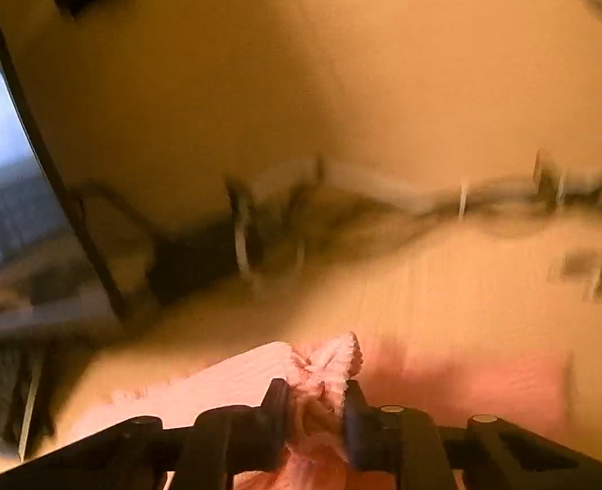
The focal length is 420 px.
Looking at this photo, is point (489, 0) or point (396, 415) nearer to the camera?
point (396, 415)

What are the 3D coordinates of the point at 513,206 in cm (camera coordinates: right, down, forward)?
(16.4, -3.3, 30.3)

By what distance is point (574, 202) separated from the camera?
0.901ft

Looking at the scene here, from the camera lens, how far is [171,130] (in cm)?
38.4

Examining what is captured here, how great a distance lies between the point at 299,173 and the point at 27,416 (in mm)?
310

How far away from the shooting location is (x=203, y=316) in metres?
0.367

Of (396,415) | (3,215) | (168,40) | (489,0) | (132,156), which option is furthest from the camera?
(132,156)

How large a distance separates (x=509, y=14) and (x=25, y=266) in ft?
1.199

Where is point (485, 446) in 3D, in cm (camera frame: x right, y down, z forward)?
(3.6, 3.8, 7.1)

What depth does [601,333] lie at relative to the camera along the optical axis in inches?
7.69

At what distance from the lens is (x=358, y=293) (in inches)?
12.33

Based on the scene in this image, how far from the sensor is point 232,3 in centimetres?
30.5

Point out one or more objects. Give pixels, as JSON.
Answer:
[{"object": "pink garment", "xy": [328, 362]}]

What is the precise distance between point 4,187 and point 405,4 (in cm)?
28.9

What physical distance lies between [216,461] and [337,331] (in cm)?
22.5

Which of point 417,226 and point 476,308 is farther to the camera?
point 417,226

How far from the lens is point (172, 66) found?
347mm

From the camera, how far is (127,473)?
2.47 inches
